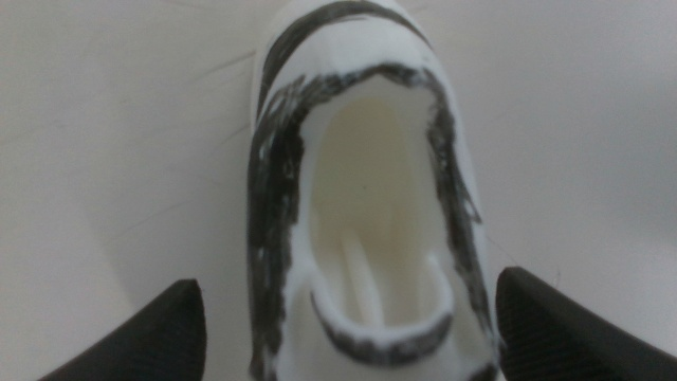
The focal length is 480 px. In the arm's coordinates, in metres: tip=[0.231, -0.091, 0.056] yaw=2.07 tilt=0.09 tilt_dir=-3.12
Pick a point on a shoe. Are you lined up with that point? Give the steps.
Shoe: pixel (365, 201)
Where the gripper would land: (354, 315)
Error right in the picture ≈ 0.004 m
Error up in the picture ≈ 0.024 m
Picture right, in the arm's axes = (cos(yaw), sin(yaw)) = (cos(2.07), sin(2.07)) = (-0.479, 0.878)
Picture up, in the arm's axes = (-sin(yaw), cos(yaw)) = (-0.878, -0.479)
Move = error right × picture right + error up × picture up = 0.004 × (-0.479, 0.878) + 0.024 × (-0.878, -0.479) = (-0.023, -0.008) m
Target = tip + move = (0.231, -0.091) + (-0.023, -0.008) = (0.208, -0.099) m
Length of the move = √((-0.023)² + (-0.008)²) = 0.024 m
Lined up (within 0.02 m)? 0.024 ≥ 0.02, so no
